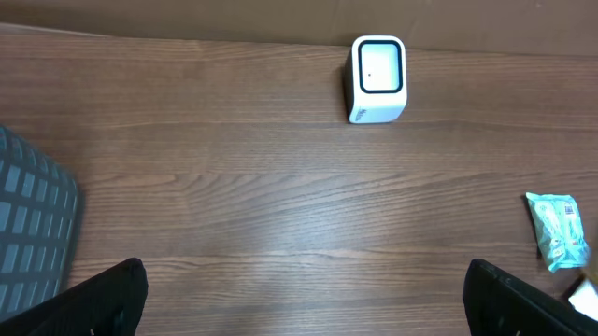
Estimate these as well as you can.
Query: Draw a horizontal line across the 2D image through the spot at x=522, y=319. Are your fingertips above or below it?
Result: above
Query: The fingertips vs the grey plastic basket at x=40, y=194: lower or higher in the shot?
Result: lower
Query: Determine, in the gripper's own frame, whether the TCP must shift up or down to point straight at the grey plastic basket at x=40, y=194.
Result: down
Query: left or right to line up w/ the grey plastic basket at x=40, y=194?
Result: left
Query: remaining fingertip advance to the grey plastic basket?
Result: around 21.0 cm
